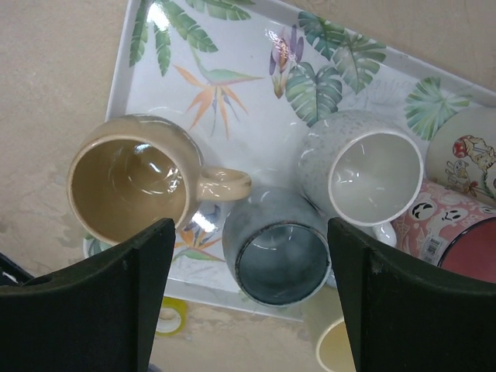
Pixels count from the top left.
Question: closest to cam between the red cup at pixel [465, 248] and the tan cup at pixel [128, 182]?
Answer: The red cup is closer.

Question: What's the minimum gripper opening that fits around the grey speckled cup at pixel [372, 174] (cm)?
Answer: 10.0 cm wide.

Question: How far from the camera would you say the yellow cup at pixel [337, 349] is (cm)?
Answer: 29.5 cm or so.

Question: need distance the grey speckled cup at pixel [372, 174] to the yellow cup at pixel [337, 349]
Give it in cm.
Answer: That's roughly 17.5 cm.

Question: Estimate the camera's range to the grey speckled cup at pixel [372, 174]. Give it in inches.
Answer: Approximately 11.9 in.

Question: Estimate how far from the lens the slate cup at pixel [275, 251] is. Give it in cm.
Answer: I'd estimate 32.6 cm.

